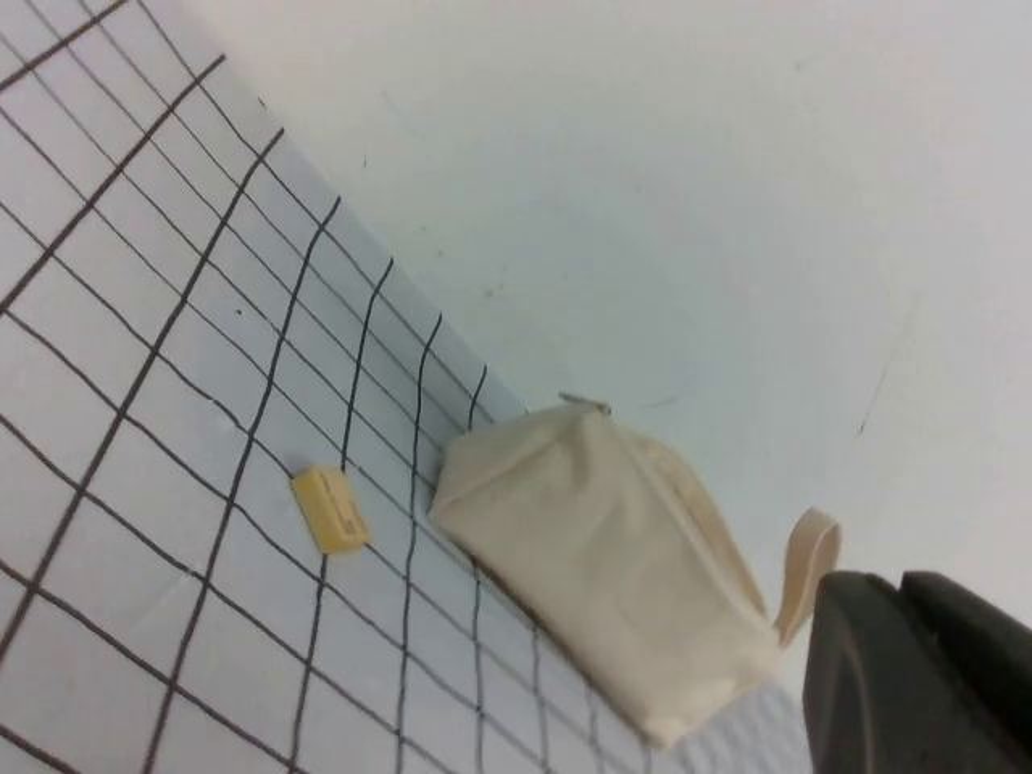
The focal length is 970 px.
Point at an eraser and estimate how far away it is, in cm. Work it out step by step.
Position in the image: (329, 511)
Edge pixels: (311, 466), (348, 552)
Span in the image = √((348 - 311)² + (552 - 466)²) = 94 px
Actual span ≈ 3.8 cm
Distance = focal length × actual span / span in the image = 970 × 3.8 / 94 = 39.2 cm
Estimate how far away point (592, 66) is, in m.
0.563
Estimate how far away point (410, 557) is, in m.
0.453
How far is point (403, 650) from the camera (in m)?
0.405
